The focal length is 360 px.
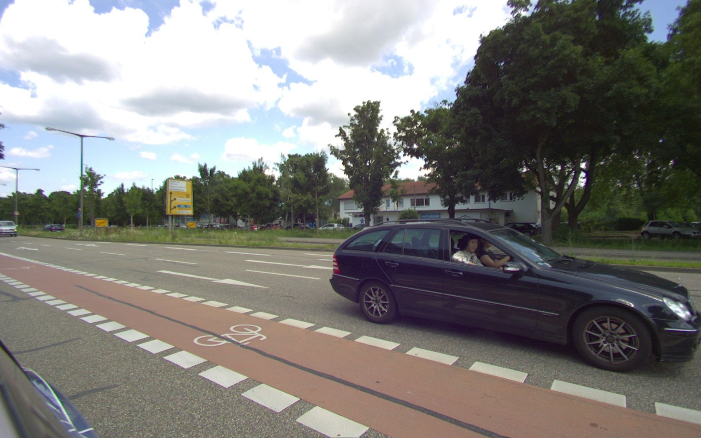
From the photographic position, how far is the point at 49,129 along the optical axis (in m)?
34.0

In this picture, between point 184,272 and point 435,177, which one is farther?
point 435,177

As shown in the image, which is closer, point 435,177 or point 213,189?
point 435,177

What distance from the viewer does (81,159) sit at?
35936 millimetres

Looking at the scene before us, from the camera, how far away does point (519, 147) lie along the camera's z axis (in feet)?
66.7

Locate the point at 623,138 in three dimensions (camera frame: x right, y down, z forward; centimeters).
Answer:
(1509, -417, 1977)

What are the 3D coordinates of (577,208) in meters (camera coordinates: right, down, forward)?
(17.27, -0.66, 27.05)

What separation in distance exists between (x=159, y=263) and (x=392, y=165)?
2750 cm

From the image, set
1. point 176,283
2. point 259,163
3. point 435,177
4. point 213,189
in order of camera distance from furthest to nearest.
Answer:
point 259,163 > point 213,189 > point 435,177 > point 176,283

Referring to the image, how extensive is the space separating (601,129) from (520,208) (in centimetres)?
3271

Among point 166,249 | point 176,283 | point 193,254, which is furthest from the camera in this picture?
point 166,249

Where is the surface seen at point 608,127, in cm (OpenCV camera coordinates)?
(1357, -452, 1877)

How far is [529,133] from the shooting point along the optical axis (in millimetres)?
19508

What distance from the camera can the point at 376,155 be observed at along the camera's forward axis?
120 feet

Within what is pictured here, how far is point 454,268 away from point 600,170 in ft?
143

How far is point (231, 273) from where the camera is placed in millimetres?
10465

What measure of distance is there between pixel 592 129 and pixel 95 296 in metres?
23.0

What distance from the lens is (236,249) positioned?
1974 cm

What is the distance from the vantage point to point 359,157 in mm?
39859

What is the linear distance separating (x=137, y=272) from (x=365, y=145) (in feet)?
105

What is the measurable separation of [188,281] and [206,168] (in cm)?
4233

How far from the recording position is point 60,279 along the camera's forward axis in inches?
394

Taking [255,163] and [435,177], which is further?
[255,163]
